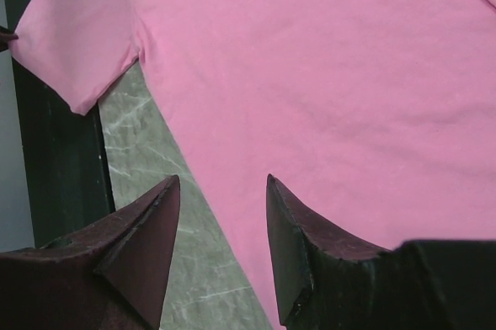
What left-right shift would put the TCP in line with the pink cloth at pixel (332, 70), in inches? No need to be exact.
Right 3 in
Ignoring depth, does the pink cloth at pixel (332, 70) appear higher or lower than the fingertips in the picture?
Higher
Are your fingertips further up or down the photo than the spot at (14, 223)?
Up
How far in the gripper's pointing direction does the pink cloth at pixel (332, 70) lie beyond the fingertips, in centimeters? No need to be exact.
About 15 cm
